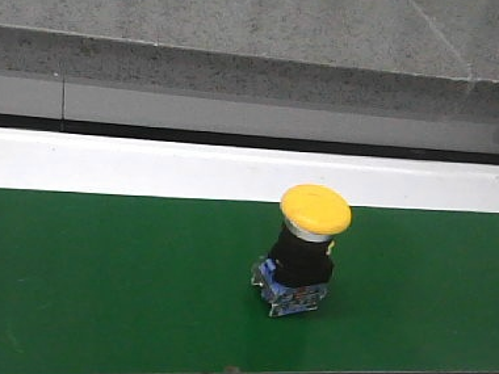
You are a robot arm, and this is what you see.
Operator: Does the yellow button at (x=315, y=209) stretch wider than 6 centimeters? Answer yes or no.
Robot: No
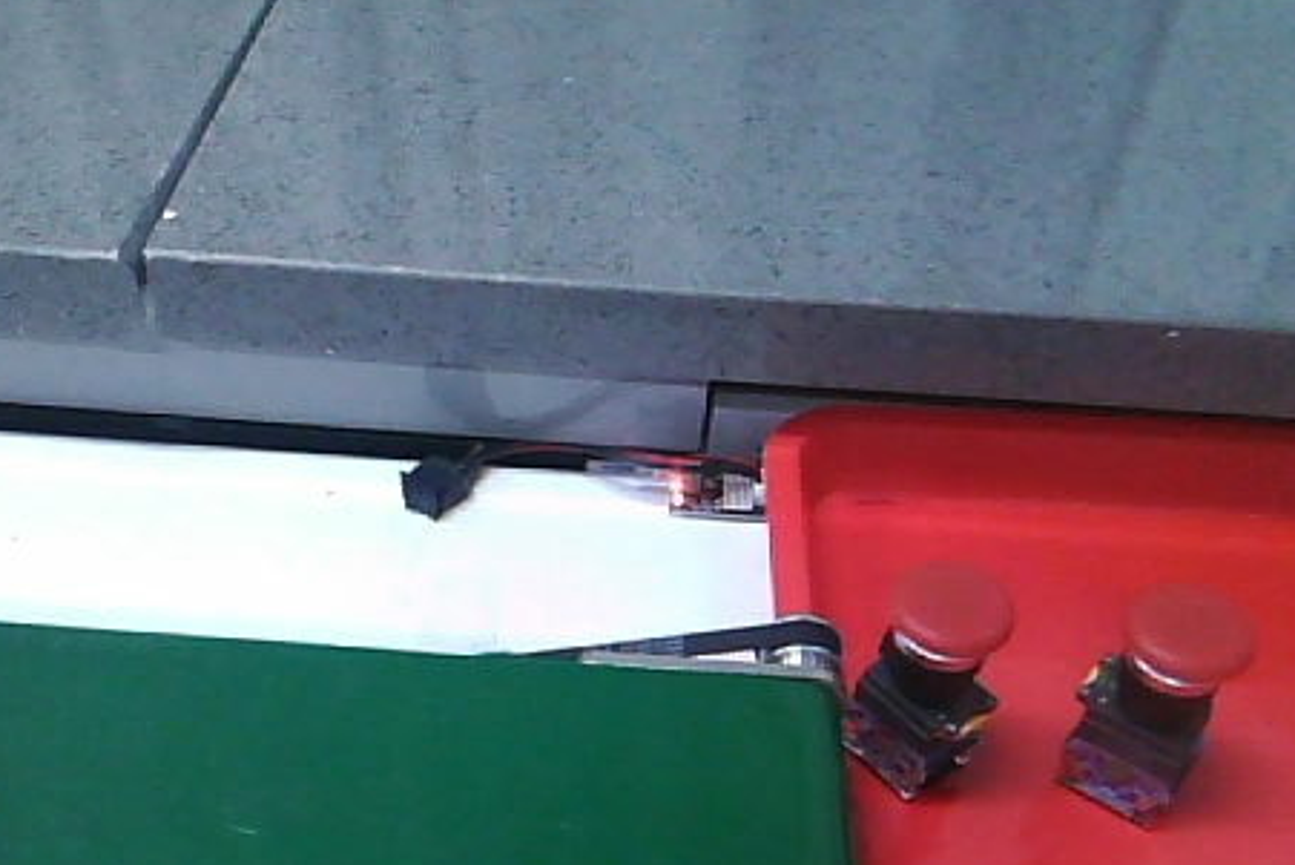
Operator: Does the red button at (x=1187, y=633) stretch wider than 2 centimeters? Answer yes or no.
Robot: Yes
